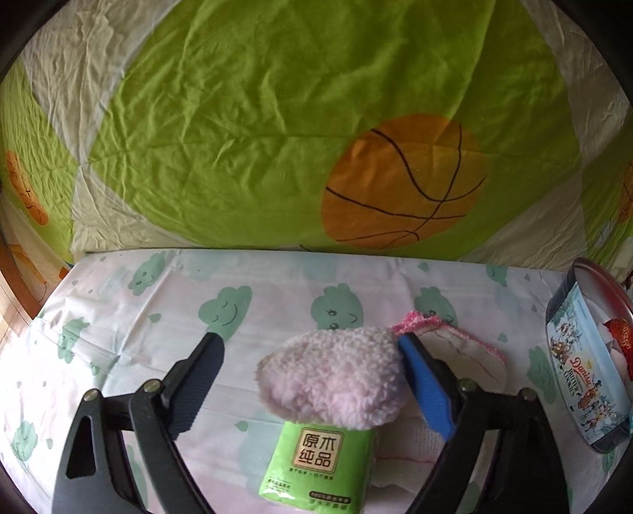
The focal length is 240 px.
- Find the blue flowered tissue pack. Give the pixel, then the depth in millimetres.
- I'd need a view that shows the blue flowered tissue pack, and this one doesn't.
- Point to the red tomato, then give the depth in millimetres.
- I don't see a red tomato.
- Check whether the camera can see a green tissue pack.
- yes
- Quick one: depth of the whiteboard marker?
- I can't tell, because I don't see any whiteboard marker.
